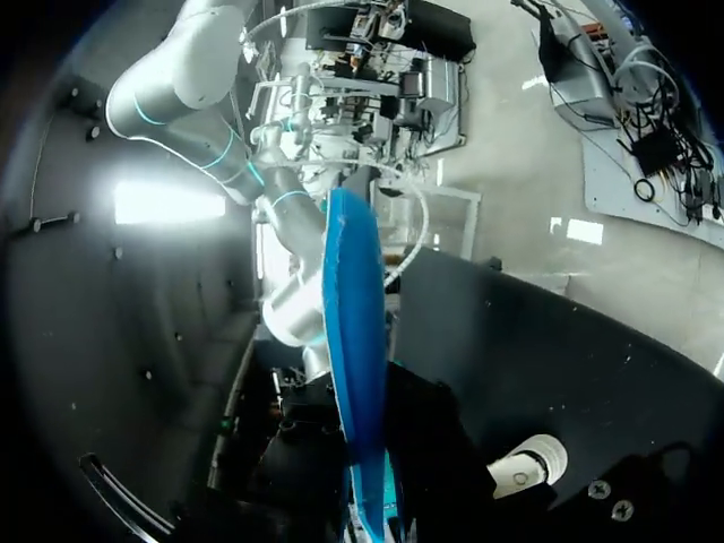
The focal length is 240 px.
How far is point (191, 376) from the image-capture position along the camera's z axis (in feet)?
9.535

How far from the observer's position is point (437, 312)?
484mm

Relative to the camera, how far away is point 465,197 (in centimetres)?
132.8

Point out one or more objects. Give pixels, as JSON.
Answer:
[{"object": "insole", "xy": [351, 372]}]

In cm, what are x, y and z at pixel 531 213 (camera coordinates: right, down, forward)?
(79.0, -31.3, 93.5)

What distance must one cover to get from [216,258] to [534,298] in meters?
4.818

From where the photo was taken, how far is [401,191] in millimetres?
1231

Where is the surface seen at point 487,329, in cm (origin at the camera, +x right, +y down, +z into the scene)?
(18.2, 8.0, 32.9)

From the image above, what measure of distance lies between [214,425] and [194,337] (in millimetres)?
1498

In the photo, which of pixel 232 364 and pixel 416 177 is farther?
pixel 232 364

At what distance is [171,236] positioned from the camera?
8.189 feet

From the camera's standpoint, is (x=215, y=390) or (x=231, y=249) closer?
(x=215, y=390)

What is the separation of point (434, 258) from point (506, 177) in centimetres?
98.7

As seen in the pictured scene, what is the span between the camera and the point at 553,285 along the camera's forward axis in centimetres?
74.8

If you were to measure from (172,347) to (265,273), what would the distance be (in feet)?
9.119

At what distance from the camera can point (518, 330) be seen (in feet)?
0.865

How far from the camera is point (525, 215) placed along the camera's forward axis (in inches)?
38.35

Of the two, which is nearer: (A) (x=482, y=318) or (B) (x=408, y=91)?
(A) (x=482, y=318)
